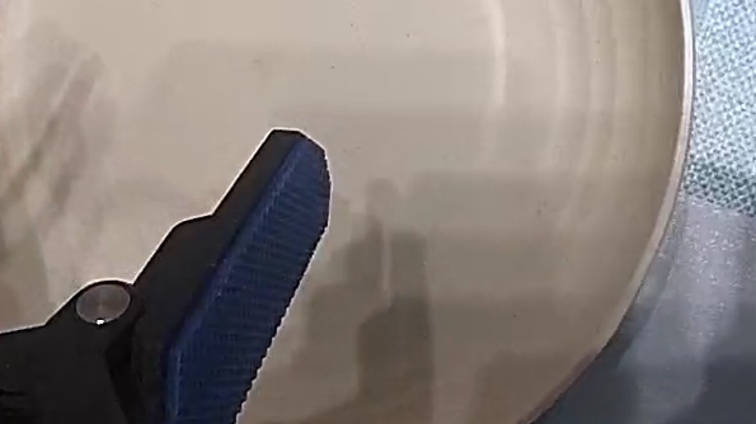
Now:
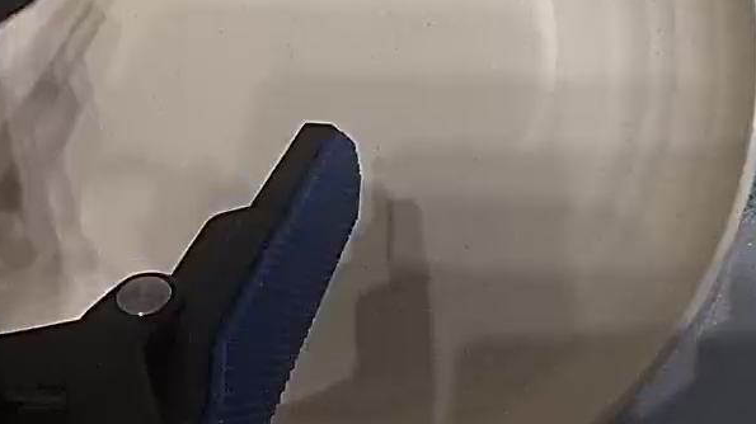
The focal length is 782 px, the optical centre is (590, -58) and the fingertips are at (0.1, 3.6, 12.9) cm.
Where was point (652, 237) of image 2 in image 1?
[597, 222]
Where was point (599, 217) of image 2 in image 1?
[550, 208]
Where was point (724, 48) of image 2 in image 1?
[657, 46]
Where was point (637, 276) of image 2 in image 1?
[585, 258]
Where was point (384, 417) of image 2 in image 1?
[358, 406]
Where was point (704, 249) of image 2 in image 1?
[643, 231]
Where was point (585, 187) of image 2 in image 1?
[536, 182]
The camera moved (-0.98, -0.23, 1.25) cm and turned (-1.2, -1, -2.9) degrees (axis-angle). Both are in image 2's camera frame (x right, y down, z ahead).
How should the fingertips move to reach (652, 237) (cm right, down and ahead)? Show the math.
Same point in image 1: (597, 222)
Lens distortion: significant, but it mostly cancels in the depth
With the camera's turn undone = (597, 222) rotated by (1.2, 1, 2.9) degrees = (597, 204)
Shift in x = 597 - 652 = -55 px
Pixels from centre = 597 - 590 = 7 px
Depth = (focal length · move right - pixels from centre · move ahead) / shift = (782 · (-0.98) - 7 · 1.25) / (-55) = (-766.36 - 8.75) / (-55) = -775.11 / (-55) = 14.1 cm
Right of the camera ≈ 1.2 cm
Down from the camera ≈ 5.6 cm
From the fingertips = (right, down, depth) - fingertips = (1.2, 5.6, 14.1) - (0.1, 3.6, 12.9) = (1.1, 2.0, 1.2) cm
If I closed now, would that point be between the fingertips? no
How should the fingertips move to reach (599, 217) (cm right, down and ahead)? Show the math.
Same point in image 1: (550, 208)
Lens distortion: small
With the camera's turn undone = (550, 208) rotated by (1.2, 1, 2.9) degrees = (551, 188)
Shift in x = 551 - 599 = -48 px
Pixels from centre = 551 - 590 = -39 px
Depth = (focal length · move right - pixels from centre · move ahead) / shift = (782 · (-0.98) - (-39) · 1.25) / (-48) = (-766.36 - (-48.75)) / (-48) = -717.61 / (-48) = 15.0 cm
Right of the camera ≈ 0.2 cm
Down from the camera ≈ 5.5 cm
From the fingertips = (right, down, depth) - fingertips = (0.2, 5.5, 15.0) - (0.1, 3.6, 12.9) = (0.1, 1.9, 2.1) cm
If I closed now, would that point be between the fingertips? no
